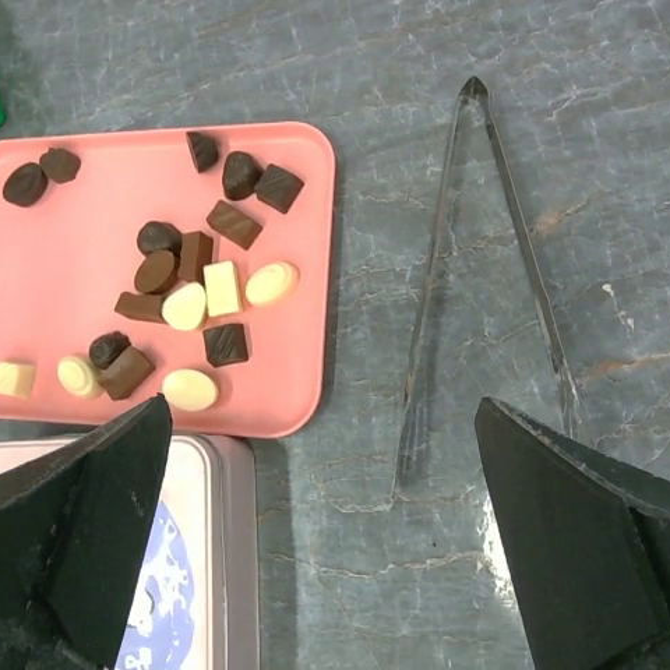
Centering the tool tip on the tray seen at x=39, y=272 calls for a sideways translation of 22.1 cm left.
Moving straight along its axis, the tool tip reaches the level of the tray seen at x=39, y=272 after 23.1 cm.
